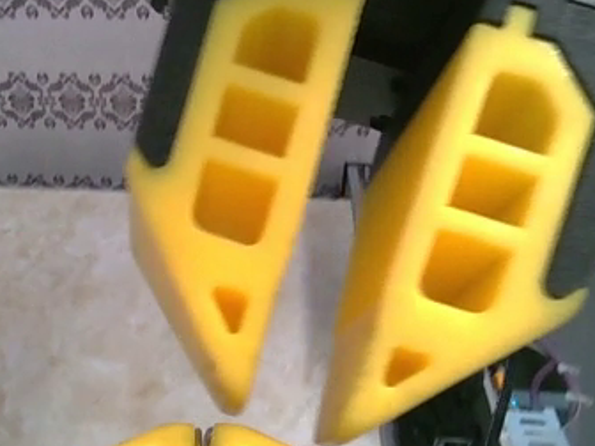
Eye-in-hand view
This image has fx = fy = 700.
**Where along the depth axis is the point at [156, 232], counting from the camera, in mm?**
95 millimetres.

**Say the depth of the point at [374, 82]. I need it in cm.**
14.7 centimetres.

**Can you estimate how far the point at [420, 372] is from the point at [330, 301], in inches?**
20.8 inches.

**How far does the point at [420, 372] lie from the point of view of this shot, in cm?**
9.8 centimetres.

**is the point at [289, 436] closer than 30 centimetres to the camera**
No.

